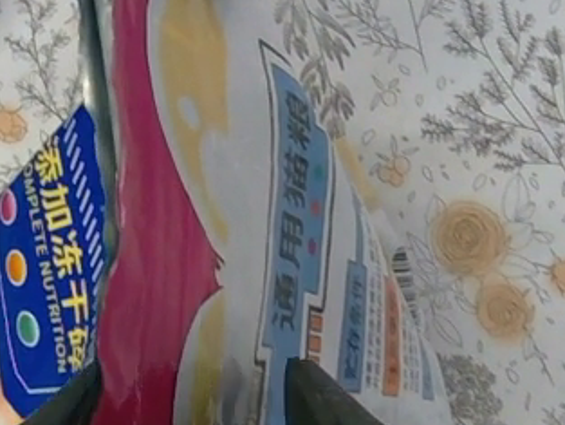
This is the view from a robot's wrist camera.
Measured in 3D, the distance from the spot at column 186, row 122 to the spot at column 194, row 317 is 0.033 metres.
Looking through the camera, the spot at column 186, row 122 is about 0.134 metres away.
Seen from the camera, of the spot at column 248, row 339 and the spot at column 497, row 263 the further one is the spot at column 497, row 263.
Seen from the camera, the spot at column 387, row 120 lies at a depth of 0.427 metres.
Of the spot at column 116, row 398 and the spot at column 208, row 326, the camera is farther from the spot at column 208, row 326.
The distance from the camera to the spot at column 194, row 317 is 0.129 metres.
